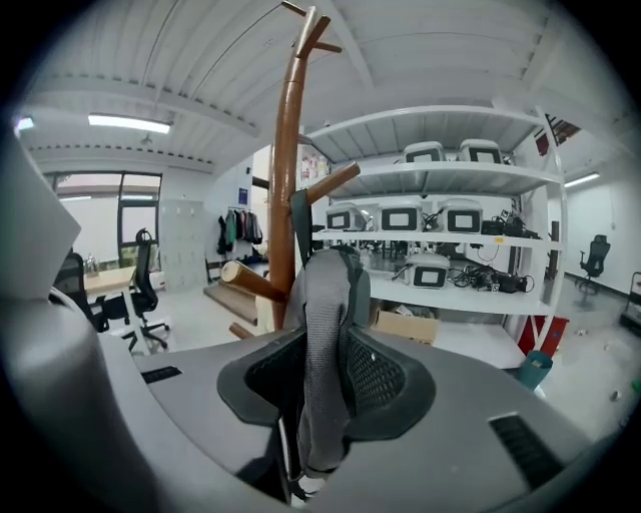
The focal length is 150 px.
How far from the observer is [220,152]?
2.229 metres

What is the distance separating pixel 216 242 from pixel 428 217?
164.46 inches

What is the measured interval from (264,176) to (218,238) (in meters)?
2.840

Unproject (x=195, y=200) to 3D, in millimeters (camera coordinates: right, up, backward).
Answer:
(-2854, 1196, -2602)

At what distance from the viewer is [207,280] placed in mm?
2974

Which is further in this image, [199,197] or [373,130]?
[199,197]

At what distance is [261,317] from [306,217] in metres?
1.324

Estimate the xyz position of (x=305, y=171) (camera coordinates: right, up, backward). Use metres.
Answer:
(-0.162, 0.678, -1.128)

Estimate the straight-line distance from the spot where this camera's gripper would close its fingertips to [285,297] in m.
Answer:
0.067

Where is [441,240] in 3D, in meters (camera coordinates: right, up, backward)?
(0.644, 0.081, -0.724)

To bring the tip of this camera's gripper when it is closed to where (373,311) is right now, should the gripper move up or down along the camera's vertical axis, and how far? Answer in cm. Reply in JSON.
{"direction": "down", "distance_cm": 43.9}

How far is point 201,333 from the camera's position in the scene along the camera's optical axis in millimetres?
1345

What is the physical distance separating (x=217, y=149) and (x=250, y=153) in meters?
0.644

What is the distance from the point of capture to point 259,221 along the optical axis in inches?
190.68

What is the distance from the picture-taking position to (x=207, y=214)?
3.006 metres

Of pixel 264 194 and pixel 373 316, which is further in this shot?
pixel 264 194

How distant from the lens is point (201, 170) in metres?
2.646

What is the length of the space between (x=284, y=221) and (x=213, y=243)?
409.1 cm

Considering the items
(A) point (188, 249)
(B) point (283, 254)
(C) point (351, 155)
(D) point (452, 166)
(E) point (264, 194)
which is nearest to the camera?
(B) point (283, 254)

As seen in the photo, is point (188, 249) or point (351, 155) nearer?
point (351, 155)

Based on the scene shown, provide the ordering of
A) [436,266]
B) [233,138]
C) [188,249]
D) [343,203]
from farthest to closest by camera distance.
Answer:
[188,249]
[233,138]
[343,203]
[436,266]

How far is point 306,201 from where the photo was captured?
0.154m

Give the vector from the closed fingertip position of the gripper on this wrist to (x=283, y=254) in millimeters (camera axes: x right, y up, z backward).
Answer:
(-41, 53, -61)

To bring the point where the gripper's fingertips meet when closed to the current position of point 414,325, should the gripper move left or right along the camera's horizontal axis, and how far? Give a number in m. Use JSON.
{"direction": "right", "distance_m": 0.573}

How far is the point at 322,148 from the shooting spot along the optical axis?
1.277 meters

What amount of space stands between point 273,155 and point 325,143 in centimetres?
135.6

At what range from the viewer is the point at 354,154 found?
1376 millimetres
